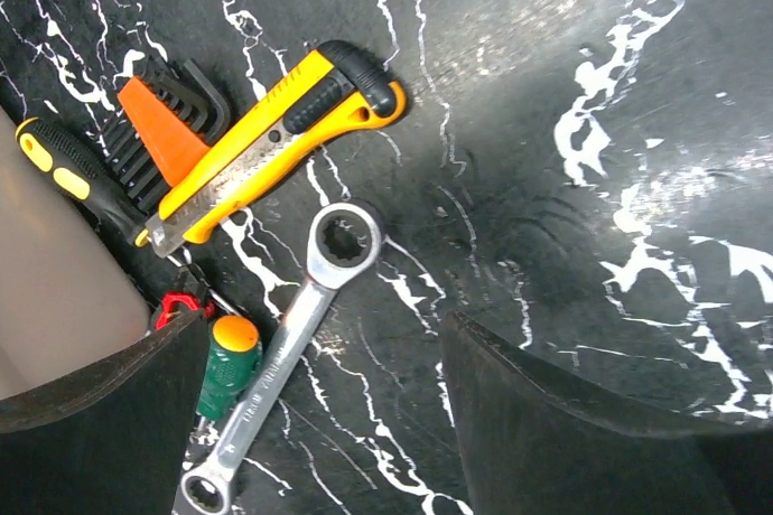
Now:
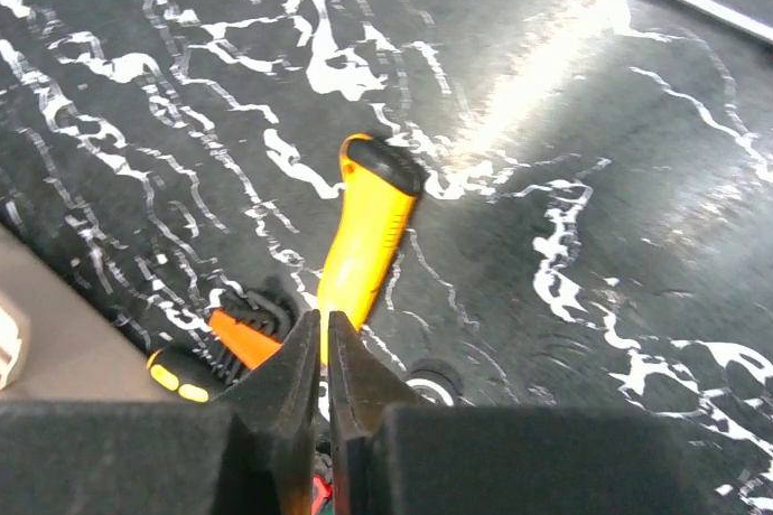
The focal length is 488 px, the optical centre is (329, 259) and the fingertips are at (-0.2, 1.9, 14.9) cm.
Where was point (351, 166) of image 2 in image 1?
out of view
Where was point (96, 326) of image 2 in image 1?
out of view
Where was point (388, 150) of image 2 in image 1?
out of view
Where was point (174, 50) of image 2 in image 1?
out of view
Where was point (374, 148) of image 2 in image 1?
out of view
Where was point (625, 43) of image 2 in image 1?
out of view
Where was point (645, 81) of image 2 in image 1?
out of view
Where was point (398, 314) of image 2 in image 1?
[369, 133]
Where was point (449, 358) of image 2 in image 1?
[414, 204]
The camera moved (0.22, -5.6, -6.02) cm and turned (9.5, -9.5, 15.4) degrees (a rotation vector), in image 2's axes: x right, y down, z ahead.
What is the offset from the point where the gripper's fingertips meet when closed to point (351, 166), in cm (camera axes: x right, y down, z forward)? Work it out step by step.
In image 1: out of view, so can't triangulate
Estimated depth ≈ 24.1 cm
Right of the camera = (x − centre x) × depth / focal length = (351 − 329) × 24.1 / 488 = 1.1 cm
Down from the camera = (y − centre y) × depth / focal length = (166 − 259) × 24.1 / 488 = -4.6 cm
From the fingertips = (right, down, depth) − fingertips = (1.1, -4.6, 24.1) − (-0.2, 1.9, 14.9) = (1.3, -6.5, 9.2) cm
Would closing now pinch that exact spot? no
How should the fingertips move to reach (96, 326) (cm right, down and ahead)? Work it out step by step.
In image 1: out of view, so can't triangulate
Estimated depth ≈ 35.1 cm
Right of the camera = (x − centre x) × depth / focal length = (96 − 329) × 35.1 / 488 = -16.8 cm
Down from the camera = (y − centre y) × depth / focal length = (326 − 259) × 35.1 / 488 = 4.8 cm
From the fingertips = (right, down, depth) − fingertips = (-16.8, 4.8, 35.1) − (-0.2, 1.9, 14.9) = (-16.6, 2.9, 20.2) cm
Would closing now pinch that exact spot? no
